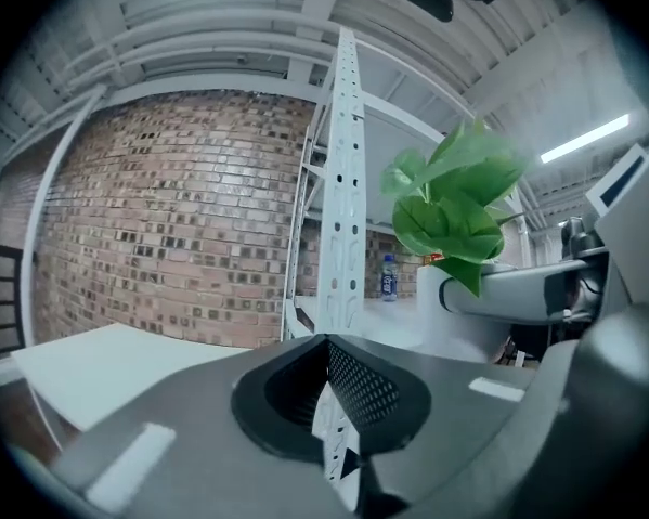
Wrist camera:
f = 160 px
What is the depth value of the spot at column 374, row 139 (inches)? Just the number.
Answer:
12.6
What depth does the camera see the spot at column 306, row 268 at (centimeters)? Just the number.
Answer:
78.3
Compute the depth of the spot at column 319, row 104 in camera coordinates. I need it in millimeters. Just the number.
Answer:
599
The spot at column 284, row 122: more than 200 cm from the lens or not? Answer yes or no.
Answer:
no
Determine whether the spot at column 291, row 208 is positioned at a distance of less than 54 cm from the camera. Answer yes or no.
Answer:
no
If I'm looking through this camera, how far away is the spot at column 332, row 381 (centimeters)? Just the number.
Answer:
9.5
